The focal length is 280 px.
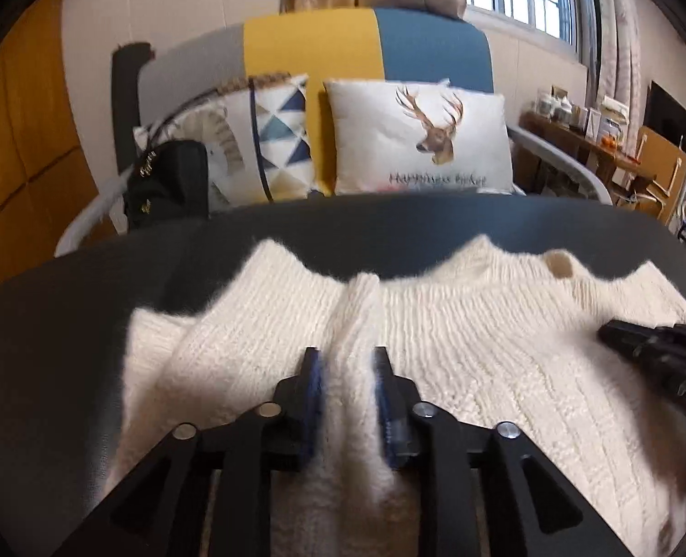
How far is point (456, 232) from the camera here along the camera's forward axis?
0.239 m

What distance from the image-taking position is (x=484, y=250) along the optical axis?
0.564 feet

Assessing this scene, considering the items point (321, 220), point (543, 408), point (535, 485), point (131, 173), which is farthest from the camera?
point (131, 173)

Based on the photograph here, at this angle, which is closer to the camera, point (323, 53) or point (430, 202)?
point (430, 202)

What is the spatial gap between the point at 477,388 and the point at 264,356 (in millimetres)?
93

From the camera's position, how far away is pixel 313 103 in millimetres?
620

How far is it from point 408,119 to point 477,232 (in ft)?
1.519

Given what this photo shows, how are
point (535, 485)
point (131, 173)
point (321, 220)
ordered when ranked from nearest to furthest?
point (535, 485) < point (321, 220) < point (131, 173)

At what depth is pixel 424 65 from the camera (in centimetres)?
59.1

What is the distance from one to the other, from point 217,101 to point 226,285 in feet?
1.916

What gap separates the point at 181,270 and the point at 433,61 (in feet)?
2.667

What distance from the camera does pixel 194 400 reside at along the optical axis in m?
0.099

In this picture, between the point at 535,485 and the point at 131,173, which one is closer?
the point at 535,485

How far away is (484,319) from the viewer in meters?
0.132

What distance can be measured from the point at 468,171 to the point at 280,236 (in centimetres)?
58.2

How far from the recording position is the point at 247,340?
0.121 m

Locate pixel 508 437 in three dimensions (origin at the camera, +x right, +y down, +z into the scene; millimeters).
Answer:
(46, 43, 58)

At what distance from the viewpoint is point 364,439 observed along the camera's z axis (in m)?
0.079

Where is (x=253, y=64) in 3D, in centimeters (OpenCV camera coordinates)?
(-23.5, -56.9, 55.4)

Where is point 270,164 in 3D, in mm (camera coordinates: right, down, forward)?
(-165, -262, 591)

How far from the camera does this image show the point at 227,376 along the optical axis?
0.354 feet

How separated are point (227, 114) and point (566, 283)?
68.3cm

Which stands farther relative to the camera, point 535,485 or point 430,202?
point 430,202
